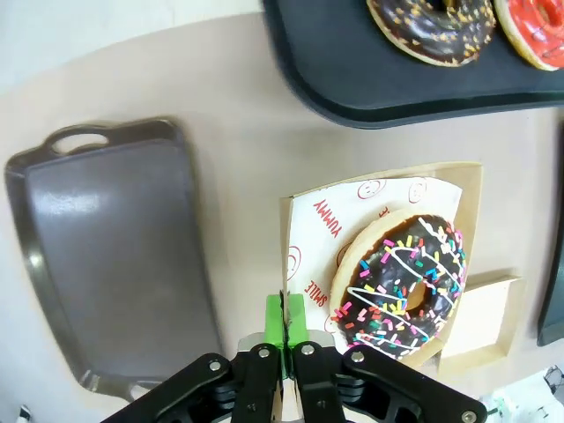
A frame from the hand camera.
Prompt: How far is the surface at (367,337) from me, looking through this camera, in meters?
Response: 0.159

Prompt: If I'm looking through this camera, how far away is the surface at (143,146), in meters?
Response: 0.327

Prompt: I'm trying to figure out if the surface at (75,80) or the surface at (462,274) is closer to the camera. Which?
Response: surface at (462,274)

Prompt: distance from camera to the surface at (65,346), in meters?
Response: 0.397

Prompt: From this vantage point, how far off is the surface at (432,334), in meters?
Response: 0.165

